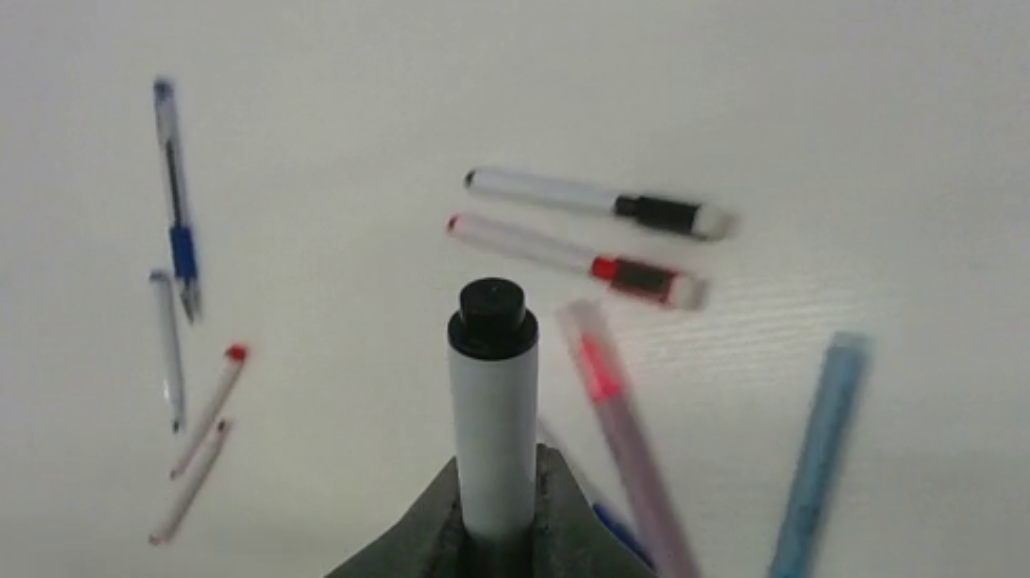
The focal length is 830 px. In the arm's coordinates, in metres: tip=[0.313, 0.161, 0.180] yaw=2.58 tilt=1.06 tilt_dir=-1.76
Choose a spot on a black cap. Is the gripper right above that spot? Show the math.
Black cap: pixel (495, 328)
Spot straight below the gripper: (779, 445)
Error right in the image ≈ 0.035 m (measured in the arm's xy plane; from this camera angle, the point appears left of the landing spot)
Error up in the image ≈ 0.018 m
Image right, in the arm's axes = (cos(yaw), sin(yaw)) = (cos(2.58), sin(2.58)) = (-0.846, 0.533)
Image up, in the arm's axes = (-sin(yaw), cos(yaw)) = (-0.533, -0.846)
Move = error right * image right + error up * image up = 0.035 * (-0.846, 0.533) + 0.018 * (-0.533, -0.846) = (-0.039, 0.003) m
New position = tip + move = (0.313, 0.161) + (-0.039, 0.003) = (0.274, 0.164) m
Distance to move = sqrt((-0.039)^2 + 0.003^2) = 0.039 m
Lined up (within 0.02 m)? 0.039 >= 0.02, so no
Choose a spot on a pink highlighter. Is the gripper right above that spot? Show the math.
Pink highlighter: pixel (583, 322)
Spot straight below the gripper: (779, 445)
Error right in the image ≈ -0.072 m
Error up in the image ≈ 0.047 m
Image right, in the arm's axes = (cos(yaw), sin(yaw)) = (cos(2.58), sin(2.58)) = (-0.846, 0.533)
Image up, in the arm's axes = (-sin(yaw), cos(yaw)) = (-0.533, -0.846)
Move = error right * image right + error up * image up = -0.072 * (-0.846, 0.533) + 0.047 * (-0.533, -0.846) = (0.036, -0.078) m
New position = tip + move = (0.313, 0.161) + (0.036, -0.078) = (0.349, 0.083) m
Distance to move = sqrt(0.036^2 + (-0.078)^2) = 0.086 m
Lined up (within 0.02 m)? 0.086 >= 0.02, so no
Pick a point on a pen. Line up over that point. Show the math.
Pen: pixel (167, 114)
Spot straight below the gripper: (779, 445)
Error right in the image ≈ -0.336 m
Error up in the image ≈ 0.185 m
Image right, in the arm's axes = (cos(yaw), sin(yaw)) = (cos(2.58), sin(2.58)) = (-0.846, 0.533)
Image up, in the arm's axes = (-sin(yaw), cos(yaw)) = (-0.533, -0.846)
Move = error right * image right + error up * image up = -0.336 * (-0.846, 0.533) + 0.185 * (-0.533, -0.846) = (0.186, -0.336) m
New position = tip + move = (0.313, 0.161) + (0.186, -0.336) = (0.499, -0.175) m
Distance to move = sqrt(0.186^2 + (-0.336)^2) = 0.384 m
Lined up to begin with (within 0.02 m)? 0.384 >= 0.02, so no
